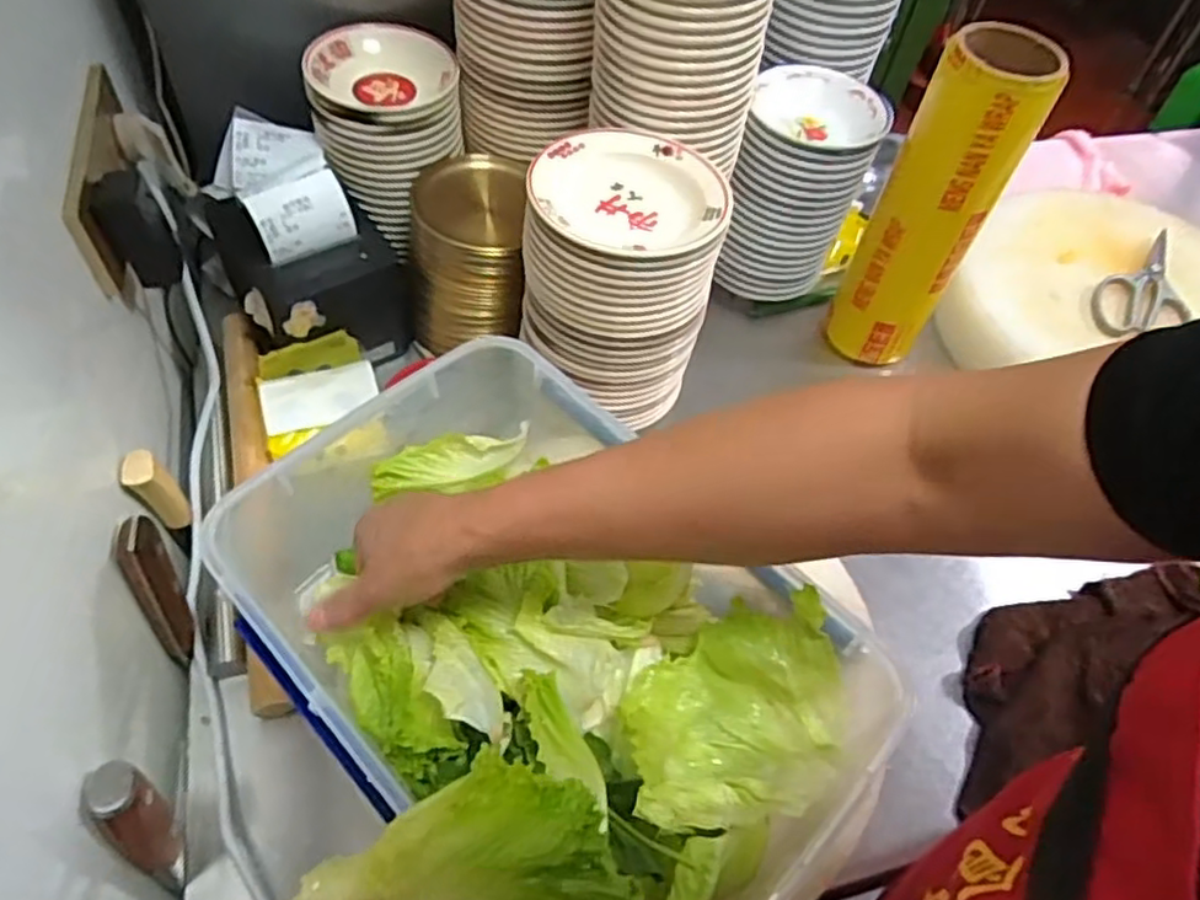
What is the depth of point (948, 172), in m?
0.678
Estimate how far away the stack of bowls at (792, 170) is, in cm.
80.6
